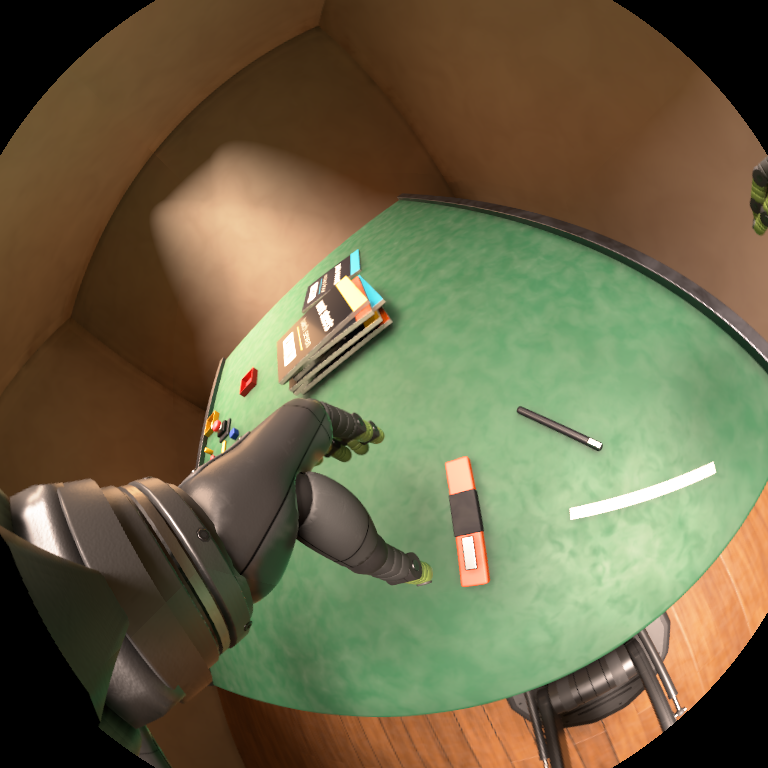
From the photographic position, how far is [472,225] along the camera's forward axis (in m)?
0.687

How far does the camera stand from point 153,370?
2662 millimetres

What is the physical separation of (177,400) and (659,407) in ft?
13.913

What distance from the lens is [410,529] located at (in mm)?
357

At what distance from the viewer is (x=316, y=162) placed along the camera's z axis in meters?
1.953

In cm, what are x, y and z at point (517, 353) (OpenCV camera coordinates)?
(22.0, -5.0, 40.5)

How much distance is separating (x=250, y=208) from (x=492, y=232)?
8.324 feet

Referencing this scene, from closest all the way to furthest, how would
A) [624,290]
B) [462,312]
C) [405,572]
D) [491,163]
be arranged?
[405,572]
[624,290]
[462,312]
[491,163]

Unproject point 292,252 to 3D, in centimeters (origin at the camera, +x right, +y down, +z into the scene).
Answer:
(-96.6, -138.8, 249.9)

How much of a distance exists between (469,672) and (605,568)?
0.212 metres

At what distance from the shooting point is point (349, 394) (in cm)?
59.9

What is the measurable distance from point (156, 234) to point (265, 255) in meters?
1.308

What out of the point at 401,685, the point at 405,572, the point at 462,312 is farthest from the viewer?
the point at 462,312

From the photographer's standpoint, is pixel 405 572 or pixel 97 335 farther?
pixel 97 335

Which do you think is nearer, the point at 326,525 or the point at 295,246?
the point at 326,525

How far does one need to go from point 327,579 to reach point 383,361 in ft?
1.495

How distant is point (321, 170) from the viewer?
2024 mm

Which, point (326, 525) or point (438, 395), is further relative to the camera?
point (438, 395)

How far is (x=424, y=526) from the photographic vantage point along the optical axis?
34.8cm

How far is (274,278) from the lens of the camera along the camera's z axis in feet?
8.569

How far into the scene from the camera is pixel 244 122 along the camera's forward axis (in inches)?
55.95

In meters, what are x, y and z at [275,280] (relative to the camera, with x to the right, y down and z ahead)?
(-1.185, -1.130, 2.630)

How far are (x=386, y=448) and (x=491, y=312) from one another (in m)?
0.324
